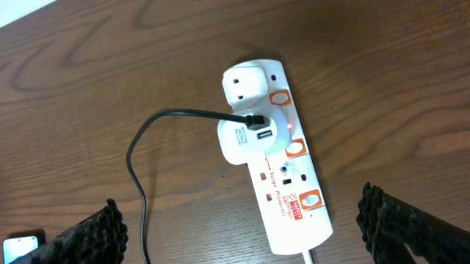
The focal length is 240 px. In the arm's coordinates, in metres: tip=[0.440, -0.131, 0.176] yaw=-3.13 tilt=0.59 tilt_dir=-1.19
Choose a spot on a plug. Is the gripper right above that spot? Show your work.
Plug: pixel (247, 143)
Where the gripper would land: (269, 182)
Gap right in the picture: about -0.019 m
Gap up in the picture: about 0.039 m
Picture right, in the arm's axes = (cos(yaw), sin(yaw)) = (cos(-3.13), sin(-3.13)) = (-1.000, -0.012)
Picture up, in the arm's axes = (-sin(yaw), cos(yaw)) = (0.012, -1.000)
Move = gap right * picture right + gap up * picture up = -0.019 * (-1.000, -0.012) + 0.039 * (0.012, -1.000) = (0.019, -0.039) m
Target = tip + move = (0.440, -0.131) + (0.019, -0.039) = (0.459, -0.170) m
Length of the move = sqrt(0.019^2 + (-0.039)^2) = 0.043 m
Lined up (within 0.02 m)? 0.043 >= 0.02, so no
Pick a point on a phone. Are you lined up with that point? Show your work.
Phone: pixel (18, 246)
Where the gripper would land: (269, 182)
Gap right in the picture: about -0.374 m
Gap up in the picture: about -0.108 m
Picture right, in the arm's axes = (cos(yaw), sin(yaw)) = (cos(-3.13), sin(-3.13)) = (-1.000, -0.012)
Picture up, in the arm's axes = (-sin(yaw), cos(yaw)) = (0.012, -1.000)
Move = gap right * picture right + gap up * picture up = -0.374 * (-1.000, -0.012) + (-0.108) * (0.012, -1.000) = (0.373, 0.112) m
Target = tip + move = (0.440, -0.131) + (0.373, 0.112) = (0.813, -0.019) m
Length of the move = sqrt(0.373^2 + 0.112^2) = 0.389 m
Lined up (within 0.02 m)? 0.389 >= 0.02, so no
